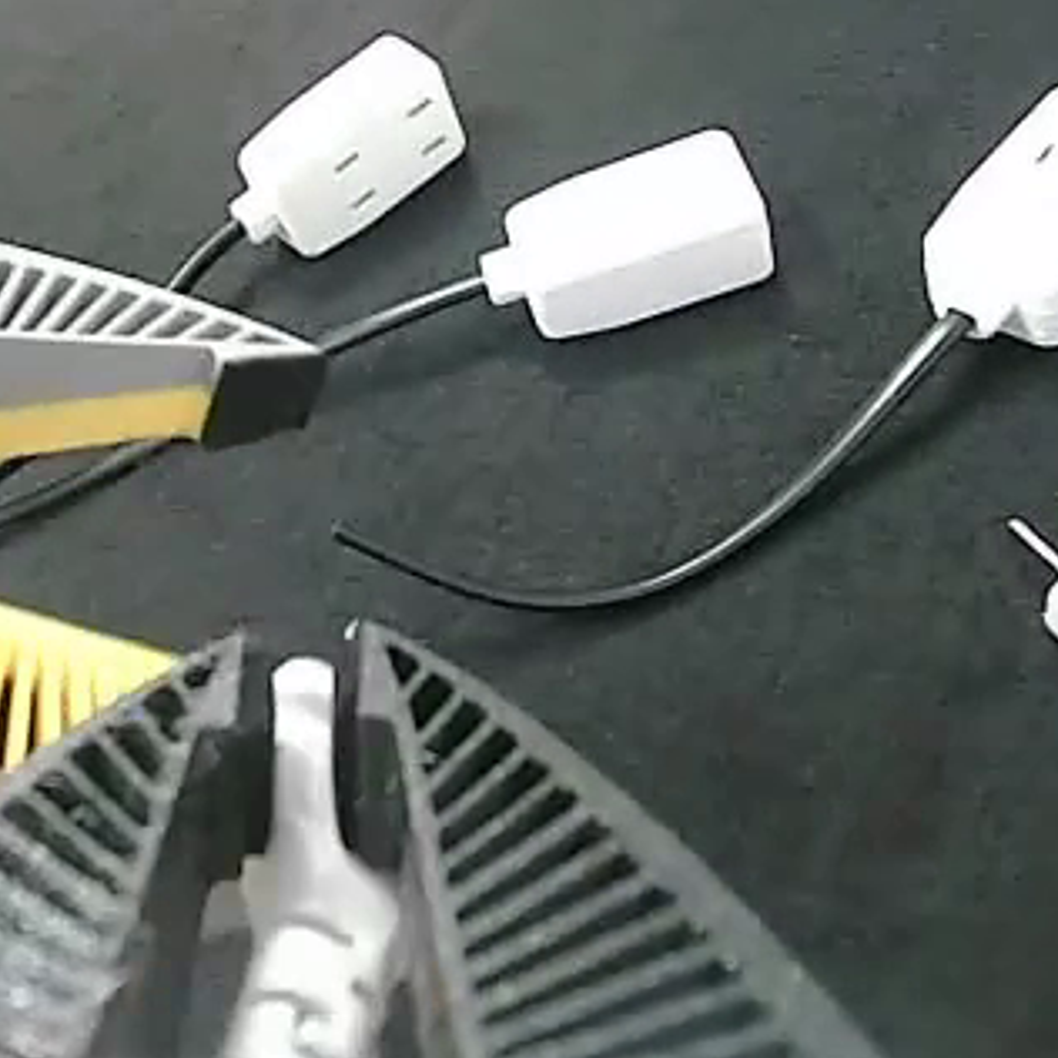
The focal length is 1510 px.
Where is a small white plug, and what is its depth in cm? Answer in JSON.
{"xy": [634, 239], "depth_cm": 31.6}
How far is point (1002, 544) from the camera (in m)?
0.267
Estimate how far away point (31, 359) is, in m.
0.195
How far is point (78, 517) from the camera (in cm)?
34.4
